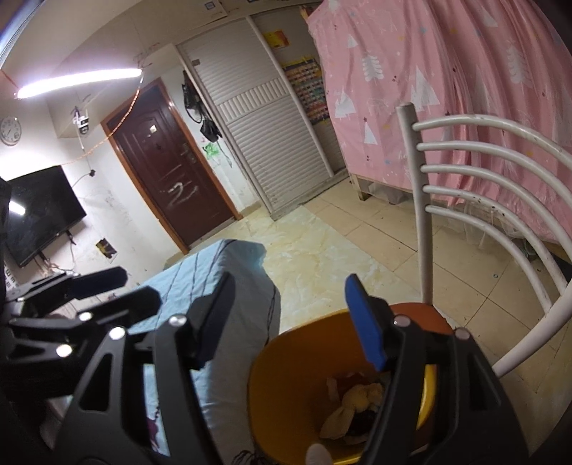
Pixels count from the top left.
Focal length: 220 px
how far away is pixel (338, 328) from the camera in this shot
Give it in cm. 30.0
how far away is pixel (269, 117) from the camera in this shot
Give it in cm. 183.1
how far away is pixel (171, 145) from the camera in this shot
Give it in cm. 218.2
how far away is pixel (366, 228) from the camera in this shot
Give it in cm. 145.9
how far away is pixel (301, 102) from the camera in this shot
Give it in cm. 190.8
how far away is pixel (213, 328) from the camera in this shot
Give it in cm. 8.3
